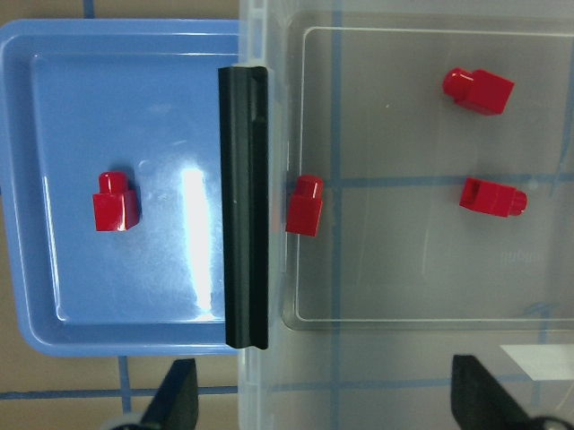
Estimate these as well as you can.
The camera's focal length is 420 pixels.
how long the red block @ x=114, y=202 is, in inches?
About 2 in.

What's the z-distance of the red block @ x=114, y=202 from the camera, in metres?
About 0.40 m.

